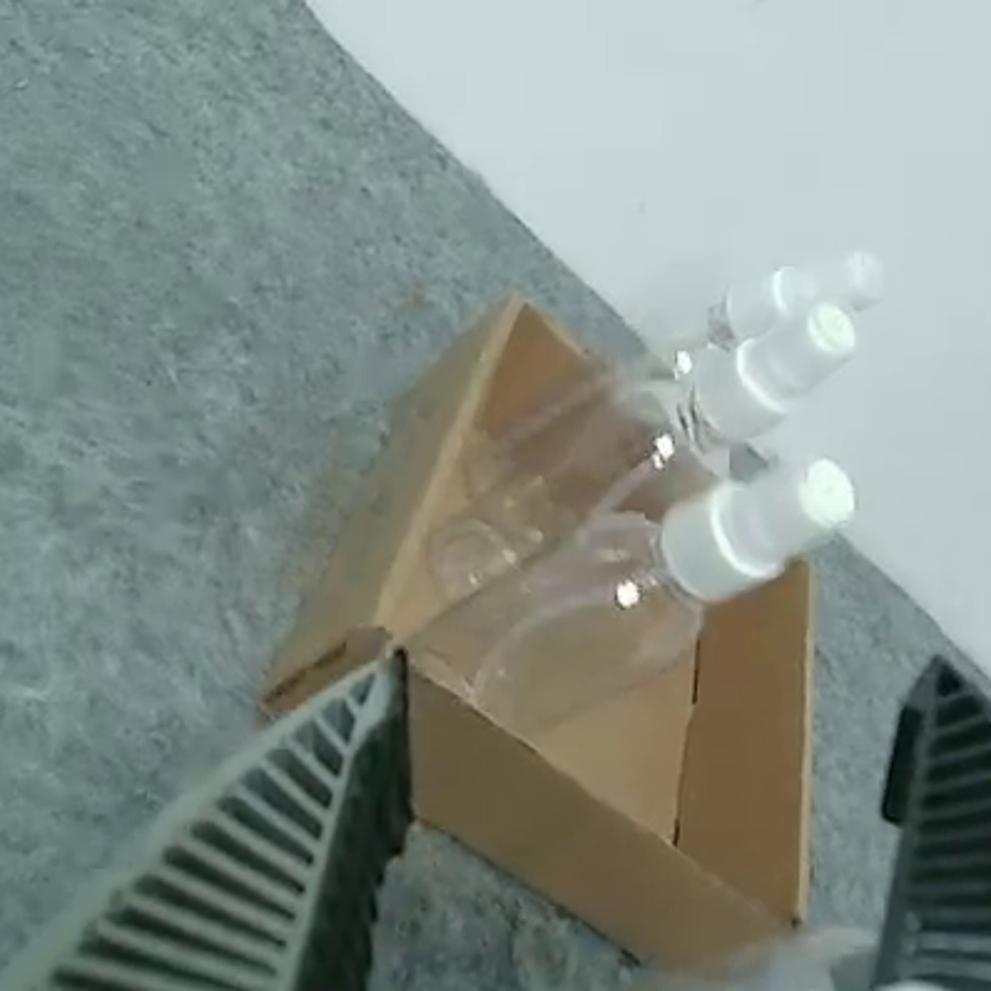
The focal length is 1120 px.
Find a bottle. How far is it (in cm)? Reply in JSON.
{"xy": [603, 611], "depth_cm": 26.2}
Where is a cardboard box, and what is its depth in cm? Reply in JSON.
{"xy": [671, 750], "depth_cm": 39.3}
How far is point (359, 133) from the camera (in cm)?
45.1
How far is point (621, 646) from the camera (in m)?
0.27
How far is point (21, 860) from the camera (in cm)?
22.8
